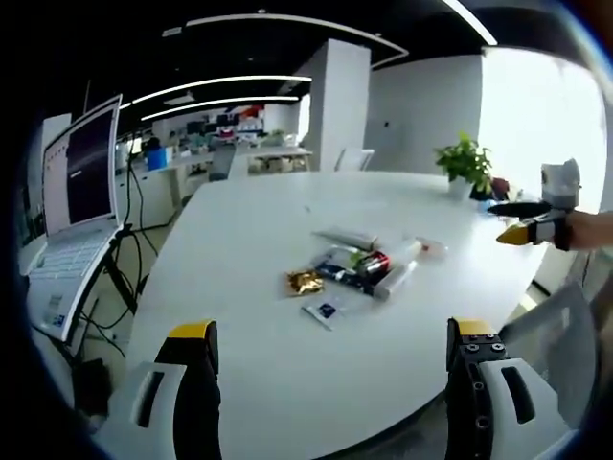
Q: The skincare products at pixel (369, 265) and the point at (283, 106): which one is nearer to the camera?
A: the skincare products at pixel (369, 265)
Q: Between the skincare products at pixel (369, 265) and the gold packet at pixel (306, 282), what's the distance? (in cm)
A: 11 centimetres
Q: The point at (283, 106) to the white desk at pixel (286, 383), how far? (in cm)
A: 666 centimetres
